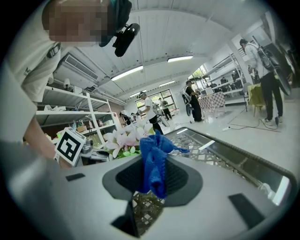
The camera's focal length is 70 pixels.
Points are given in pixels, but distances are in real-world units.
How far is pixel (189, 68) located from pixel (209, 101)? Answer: 11.0 feet
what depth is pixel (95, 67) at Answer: 5.1 feet
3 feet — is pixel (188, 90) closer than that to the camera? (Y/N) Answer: N
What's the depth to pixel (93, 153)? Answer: 0.5 feet
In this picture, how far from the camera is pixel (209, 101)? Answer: 6.2 feet
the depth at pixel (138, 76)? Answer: 10.6 feet
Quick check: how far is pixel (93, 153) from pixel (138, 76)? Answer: 12.7 feet
